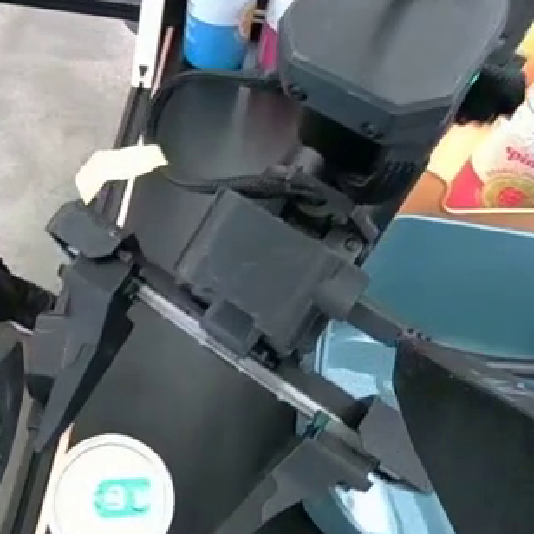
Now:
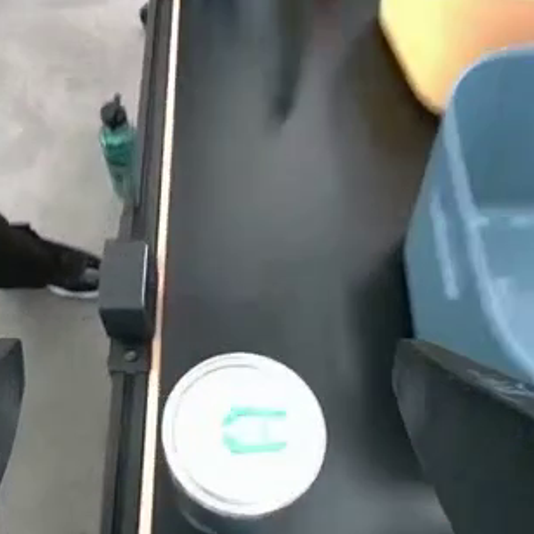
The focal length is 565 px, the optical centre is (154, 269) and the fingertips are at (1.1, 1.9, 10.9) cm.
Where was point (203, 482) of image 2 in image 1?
out of view
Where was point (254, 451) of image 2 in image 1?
[116, 517]
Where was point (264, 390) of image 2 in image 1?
[134, 468]
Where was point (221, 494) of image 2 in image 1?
out of view
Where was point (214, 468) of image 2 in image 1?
[83, 527]
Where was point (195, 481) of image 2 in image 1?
out of view
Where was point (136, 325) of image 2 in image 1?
[47, 391]
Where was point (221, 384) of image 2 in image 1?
[103, 457]
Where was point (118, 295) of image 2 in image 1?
[41, 364]
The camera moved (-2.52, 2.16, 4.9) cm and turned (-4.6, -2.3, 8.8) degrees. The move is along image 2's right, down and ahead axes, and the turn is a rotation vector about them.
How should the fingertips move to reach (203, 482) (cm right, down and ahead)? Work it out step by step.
Same point in image 1: out of view, so can't triangulate
Depth ≈ 18.1 cm
Right of the camera = (x - centre x) · depth / focal length = (203 - 154) · 18.1 / 565 = 1.6 cm
Down from the camera = (y - centre y) · depth / focal length = (482 - 269) · 18.1 / 565 = 6.8 cm
From the fingertips = (right, down, depth) - fingertips = (1.6, 6.8, 18.1) - (1.1, 1.9, 10.9) = (0.5, 4.9, 7.2) cm
Would the fingertips close on that exact spot? no
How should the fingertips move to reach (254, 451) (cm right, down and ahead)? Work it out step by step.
Same point in image 1: (116, 517)
Lens distortion: small
Corrected for the turn = (116, 517) rotated by (4.6, 2.3, -8.8) degrees = (173, 466)
Shift in x = 173 - 254 = -81 px
Pixels from centre = 173 - 154 = 19 px
Depth = (focal length · move right - pixels from centre · move ahead) / shift = (565 · (-2.52) - 19 · 4.9) / (-81) = (-1423.8 - 93.1) / (-81) = -1516.9 / (-81) = 18.7 cm
Right of the camera = (x - centre x) · depth / focal length = (254 - 154) · 18.7 / 565 = 3.3 cm
Down from the camera = (y - centre y) · depth / focal length = (451 - 269) · 18.7 / 565 = 6.0 cm
From the fingertips = (right, down, depth) - fingertips = (3.3, 6.0, 18.7) - (1.1, 1.9, 10.9) = (2.2, 4.1, 7.8) cm
Would the fingertips close on that exact spot? no
